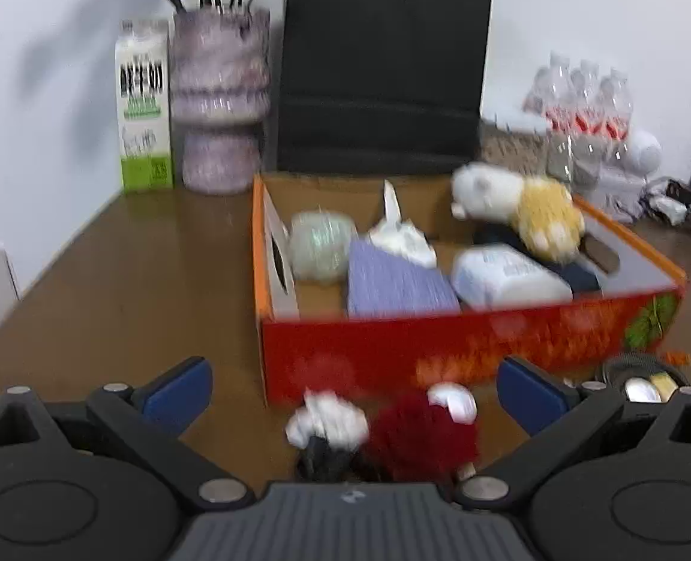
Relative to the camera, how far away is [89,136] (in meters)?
0.621

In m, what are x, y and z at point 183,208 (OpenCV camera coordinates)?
(-0.200, -0.086, 0.523)

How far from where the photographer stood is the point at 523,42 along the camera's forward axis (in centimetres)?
58.4

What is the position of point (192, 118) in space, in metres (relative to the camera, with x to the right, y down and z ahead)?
(-0.190, -0.196, 0.504)

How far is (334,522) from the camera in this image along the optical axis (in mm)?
55

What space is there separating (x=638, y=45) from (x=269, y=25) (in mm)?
622

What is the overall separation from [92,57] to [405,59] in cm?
48.3

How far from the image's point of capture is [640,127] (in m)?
0.657

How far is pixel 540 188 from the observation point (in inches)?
15.26

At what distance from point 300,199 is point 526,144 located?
1.106 feet

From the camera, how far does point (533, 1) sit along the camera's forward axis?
54.8 centimetres

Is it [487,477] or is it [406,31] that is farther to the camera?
[406,31]

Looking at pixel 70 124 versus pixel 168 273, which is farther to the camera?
pixel 70 124

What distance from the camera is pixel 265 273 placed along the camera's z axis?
26.4 cm

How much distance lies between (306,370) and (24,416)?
0.178 meters

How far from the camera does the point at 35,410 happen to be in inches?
2.97

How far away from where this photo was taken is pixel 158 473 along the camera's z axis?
0.215 ft

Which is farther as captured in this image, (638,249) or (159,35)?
(159,35)

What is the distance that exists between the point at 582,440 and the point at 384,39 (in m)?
0.524

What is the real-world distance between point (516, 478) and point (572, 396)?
50 millimetres

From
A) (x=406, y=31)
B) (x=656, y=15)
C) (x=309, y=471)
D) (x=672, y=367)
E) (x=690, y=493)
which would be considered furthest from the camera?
(x=656, y=15)

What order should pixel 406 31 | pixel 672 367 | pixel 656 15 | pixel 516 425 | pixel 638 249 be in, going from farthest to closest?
1. pixel 656 15
2. pixel 406 31
3. pixel 638 249
4. pixel 672 367
5. pixel 516 425

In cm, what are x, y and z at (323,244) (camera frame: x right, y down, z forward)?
(-1.8, -2.9, 36.0)
